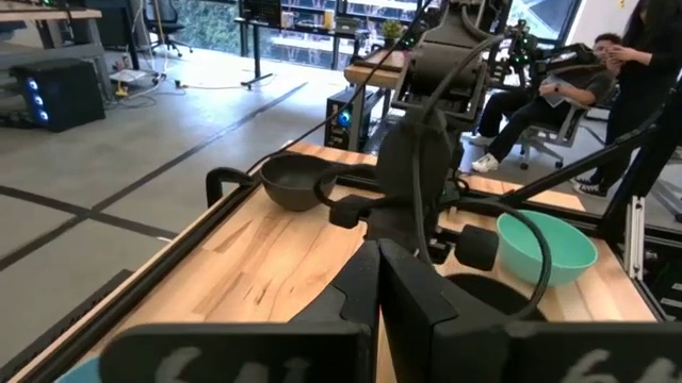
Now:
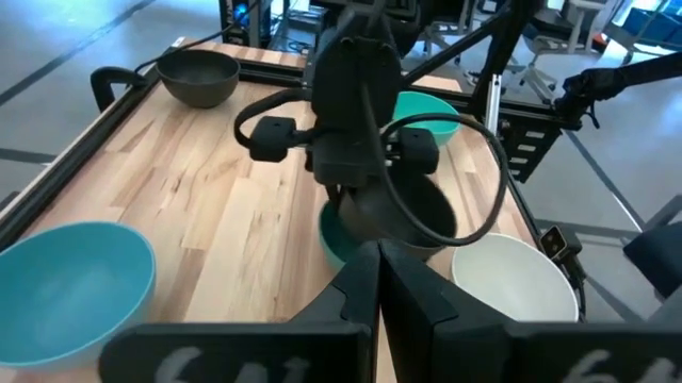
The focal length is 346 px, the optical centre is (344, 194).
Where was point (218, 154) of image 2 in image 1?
[307, 264]
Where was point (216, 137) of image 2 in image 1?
[308, 244]
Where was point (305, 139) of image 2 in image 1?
moved
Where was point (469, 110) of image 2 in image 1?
[599, 234]
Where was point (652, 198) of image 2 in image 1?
out of view
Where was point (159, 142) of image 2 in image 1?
[252, 244]
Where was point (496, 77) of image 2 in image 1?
[636, 199]
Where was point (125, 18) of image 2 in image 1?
[249, 119]
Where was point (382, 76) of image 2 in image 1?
moved
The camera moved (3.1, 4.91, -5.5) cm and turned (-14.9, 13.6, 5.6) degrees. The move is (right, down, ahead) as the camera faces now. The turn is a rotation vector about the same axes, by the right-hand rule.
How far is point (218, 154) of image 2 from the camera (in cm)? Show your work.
Match in image 1: (307, 264)
Lens distortion: small
With the camera's turn undone = (307, 264) rotated by (14.9, -13.6, -5.6) degrees = (224, 182)
Shift in y = 182 − 154 = 28 px
Pixels from centre = 182 − 194 = -12 px
Depth = (focal length × move down − pixels from centre × move ahead) ÷ shift = (346 × 4.91 − (-12) × (-5.5)) ÷ 28 = (1698.86 − 66) ÷ 28 = 1632.86 ÷ 28 = 58.3 cm
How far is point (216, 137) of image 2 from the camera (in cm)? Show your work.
Match in image 1: (308, 244)
Lens distortion: small
With the camera's turn undone = (308, 244) rotated by (14.9, -13.6, -5.6) degrees = (222, 161)
Shift in y = 161 − 137 = 24 px
Pixels from centre = 161 − 194 = -33 px
Depth = (focal length × move down − pixels from centre × move ahead) ÷ shift = (346 × 4.91 − (-33) × (-5.5)) ÷ 24 = (1698.86 − 181.5) ÷ 24 = 1517.36 ÷ 24 = 63.2 cm
